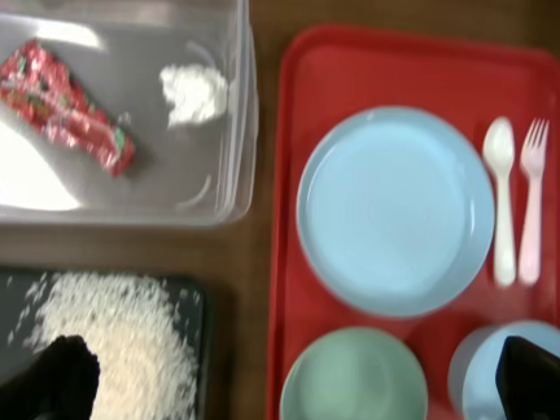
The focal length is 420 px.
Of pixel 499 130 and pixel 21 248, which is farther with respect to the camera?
pixel 499 130

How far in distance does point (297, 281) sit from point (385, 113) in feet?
0.558

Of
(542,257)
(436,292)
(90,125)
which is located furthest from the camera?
(542,257)

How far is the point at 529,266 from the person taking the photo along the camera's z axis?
0.393m

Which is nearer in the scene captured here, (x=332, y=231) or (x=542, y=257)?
(x=332, y=231)

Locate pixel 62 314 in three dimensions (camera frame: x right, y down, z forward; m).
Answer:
(-0.176, 0.085, 0.347)

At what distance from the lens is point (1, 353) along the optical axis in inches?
13.39

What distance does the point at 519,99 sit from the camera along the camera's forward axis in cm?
41.1

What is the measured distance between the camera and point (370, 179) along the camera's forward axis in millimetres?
384

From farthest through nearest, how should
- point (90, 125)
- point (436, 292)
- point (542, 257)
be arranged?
1. point (542, 257)
2. point (436, 292)
3. point (90, 125)

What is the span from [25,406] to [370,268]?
330 mm

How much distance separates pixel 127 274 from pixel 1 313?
0.100 m

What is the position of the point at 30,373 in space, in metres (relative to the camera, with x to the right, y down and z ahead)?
(-0.044, 0.029, 0.076)

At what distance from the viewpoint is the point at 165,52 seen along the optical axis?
371 mm

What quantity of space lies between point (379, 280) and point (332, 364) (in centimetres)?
8.5

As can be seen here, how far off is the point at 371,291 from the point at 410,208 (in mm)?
85

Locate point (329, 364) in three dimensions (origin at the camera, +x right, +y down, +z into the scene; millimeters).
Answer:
(44, 136, 368)

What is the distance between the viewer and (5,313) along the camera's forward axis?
0.343 metres

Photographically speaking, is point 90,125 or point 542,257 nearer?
point 90,125

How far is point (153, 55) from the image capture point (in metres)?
0.370

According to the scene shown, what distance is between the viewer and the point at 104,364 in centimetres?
34.6

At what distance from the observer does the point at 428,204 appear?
1.277 ft

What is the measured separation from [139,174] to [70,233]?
74mm
